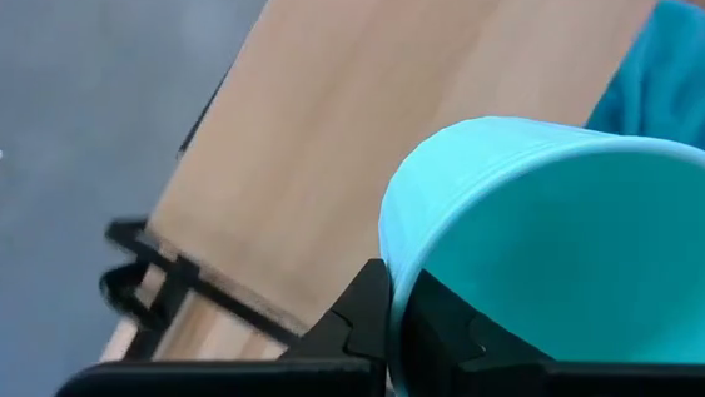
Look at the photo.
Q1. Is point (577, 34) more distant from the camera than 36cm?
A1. No.

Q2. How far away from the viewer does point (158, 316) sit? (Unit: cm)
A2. Maybe 38.7cm.

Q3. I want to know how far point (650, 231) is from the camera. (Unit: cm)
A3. That's 11.6cm.

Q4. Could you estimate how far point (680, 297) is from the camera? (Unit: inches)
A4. The depth is 4.5in.

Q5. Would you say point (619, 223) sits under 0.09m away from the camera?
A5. No.

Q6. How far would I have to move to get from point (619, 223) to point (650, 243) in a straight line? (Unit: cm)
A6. Looks like 1.0cm.

